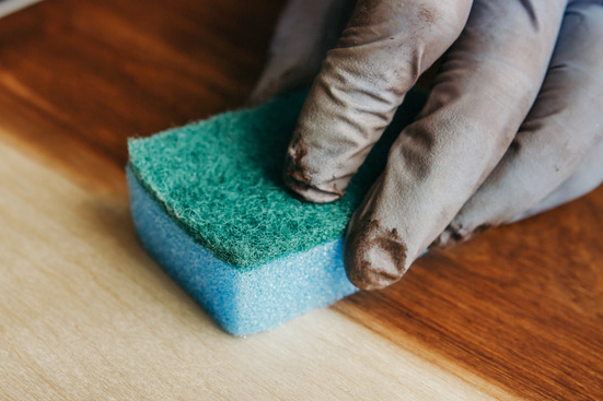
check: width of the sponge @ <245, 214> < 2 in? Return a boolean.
false
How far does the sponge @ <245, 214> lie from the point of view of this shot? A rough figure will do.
0.26 m
